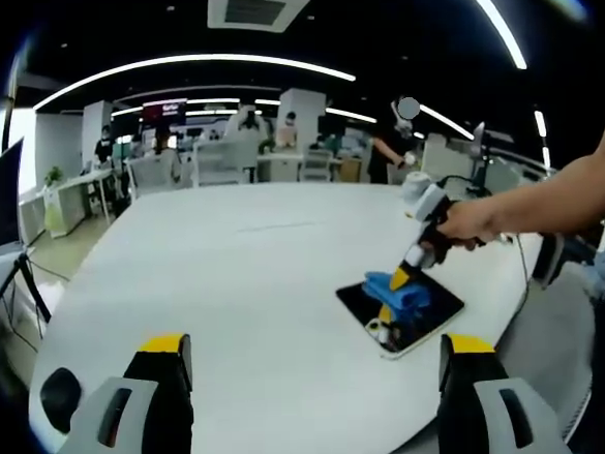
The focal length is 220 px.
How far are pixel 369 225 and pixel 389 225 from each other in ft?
0.266

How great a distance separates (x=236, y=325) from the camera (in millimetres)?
288

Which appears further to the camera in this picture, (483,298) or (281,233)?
(281,233)

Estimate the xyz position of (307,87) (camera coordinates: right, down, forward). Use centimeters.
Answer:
(9.3, -316.7, 424.8)

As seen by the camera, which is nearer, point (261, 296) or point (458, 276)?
point (261, 296)

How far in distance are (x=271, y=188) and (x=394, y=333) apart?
96.3 centimetres

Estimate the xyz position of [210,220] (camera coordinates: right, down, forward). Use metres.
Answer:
(-0.294, -0.022, 0.659)

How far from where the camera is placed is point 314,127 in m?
4.545

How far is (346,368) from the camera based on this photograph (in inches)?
9.02

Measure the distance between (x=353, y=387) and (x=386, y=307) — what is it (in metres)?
0.156

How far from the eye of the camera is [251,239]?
0.558m

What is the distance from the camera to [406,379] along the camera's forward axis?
0.677 feet

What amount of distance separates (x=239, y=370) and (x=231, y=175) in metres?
1.928

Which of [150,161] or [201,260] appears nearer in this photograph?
[201,260]

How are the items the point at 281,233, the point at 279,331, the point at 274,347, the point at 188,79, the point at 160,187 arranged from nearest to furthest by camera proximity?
1. the point at 274,347
2. the point at 279,331
3. the point at 281,233
4. the point at 160,187
5. the point at 188,79

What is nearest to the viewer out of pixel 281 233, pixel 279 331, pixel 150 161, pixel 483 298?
pixel 279 331

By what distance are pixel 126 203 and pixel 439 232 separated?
418.2cm

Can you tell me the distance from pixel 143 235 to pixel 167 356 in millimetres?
615

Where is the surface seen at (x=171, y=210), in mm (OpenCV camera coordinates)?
(-508, -70, 739)

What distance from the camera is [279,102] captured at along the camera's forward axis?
4.445m

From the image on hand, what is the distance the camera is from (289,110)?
427.4 centimetres

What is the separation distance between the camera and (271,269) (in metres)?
0.434

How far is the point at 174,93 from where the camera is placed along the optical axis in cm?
360.5
